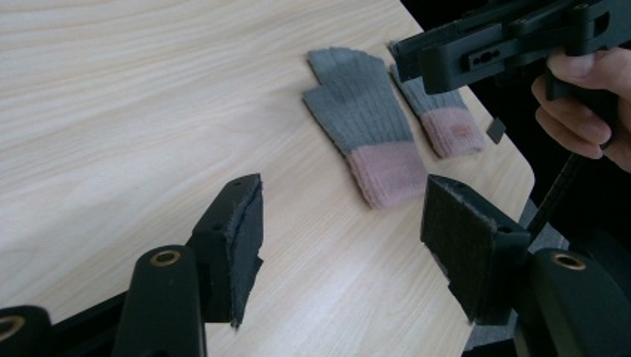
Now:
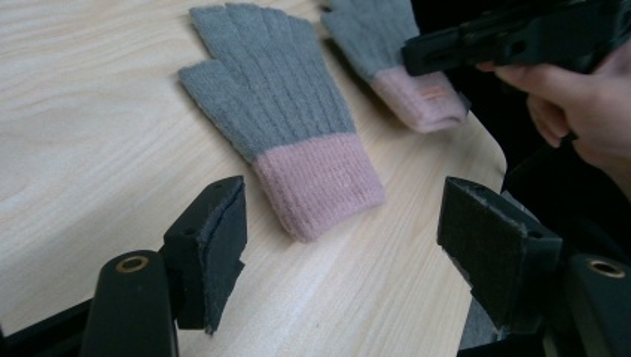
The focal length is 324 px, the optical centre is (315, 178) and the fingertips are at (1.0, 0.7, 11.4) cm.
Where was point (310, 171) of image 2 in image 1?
[384, 164]
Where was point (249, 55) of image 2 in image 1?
[344, 83]
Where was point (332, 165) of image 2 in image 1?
[398, 162]
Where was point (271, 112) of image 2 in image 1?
[359, 123]
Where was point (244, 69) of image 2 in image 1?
[341, 92]
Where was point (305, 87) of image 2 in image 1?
[380, 107]
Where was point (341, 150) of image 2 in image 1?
[404, 153]
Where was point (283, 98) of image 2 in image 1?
[366, 114]
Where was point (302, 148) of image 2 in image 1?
[379, 148]
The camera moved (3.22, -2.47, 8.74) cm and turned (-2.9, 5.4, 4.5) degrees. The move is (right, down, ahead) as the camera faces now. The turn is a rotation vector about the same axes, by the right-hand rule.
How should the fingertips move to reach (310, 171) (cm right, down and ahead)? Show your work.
Same point in image 1: (384, 164)
Lens distortion: small
With the camera's turn undone = (384, 164) rotated by (2.9, -5.4, -4.5) degrees = (351, 144)
Shift in x = 351 - 310 = 41 px
Pixels from centre = 351 - 315 = 36 px
Depth = (focal length × move right - pixels from centre × move ahead) / shift = (324 × 3.22 - 36 × 8.74) / 41 = (1043.28 - 314.64) / 41 = 728.64 / 41 = 17.8 cm
Right of the camera = (x - centre x) × depth / focal length = (310 - 315) × 17.8 / 324 = -0.3 cm
Down from the camera = (y - centre y) × depth / focal length = (171 - 178) × 17.8 / 324 = -0.4 cm
From the fingertips = (right, down, depth) - fingertips = (-0.3, -0.4, 17.8) - (1.0, 0.7, 11.4) = (-1.3, -1.1, 6.4) cm
Between the fingers? no
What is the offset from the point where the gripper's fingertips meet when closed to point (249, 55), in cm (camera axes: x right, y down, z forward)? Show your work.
Same point in image 1: (344, 83)
Lens distortion: small
With the camera's turn undone = (344, 83) rotated by (2.9, -5.4, -4.5) degrees = (305, 64)
Shift in x = 305 - 249 = 56 px
Pixels from centre = 305 - 315 = -10 px
Depth = (focal length × move right - pixels from centre × move ahead) / shift = (324 × 3.22 - (-10) × 8.74) / 56 = (1043.28 - (-87.4)) / 56 = 1130.68 / 56 = 20.2 cm
Right of the camera = (x - centre x) × depth / focal length = (249 - 315) × 20.2 / 324 = -4.1 cm
Down from the camera = (y - centre y) × depth / focal length = (55 - 178) × 20.2 / 324 = -7.7 cm
From the fingertips = (right, down, depth) - fingertips = (-4.1, -7.7, 20.2) - (1.0, 0.7, 11.4) = (-5.1, -8.4, 8.8) cm
Between the fingers? no
